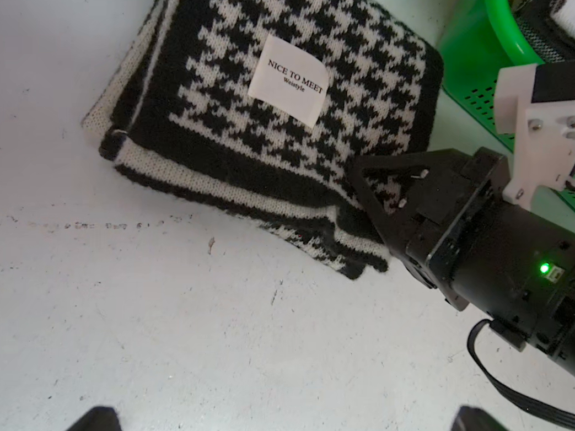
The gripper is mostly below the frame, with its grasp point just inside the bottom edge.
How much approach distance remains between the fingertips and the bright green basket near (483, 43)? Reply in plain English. Looking down the gripper's axis, the fingertips are behind the bright green basket near (483, 43) by 246 mm.
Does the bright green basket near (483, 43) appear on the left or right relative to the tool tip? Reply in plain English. From the hand's current position, the bright green basket near (483, 43) is to the right.
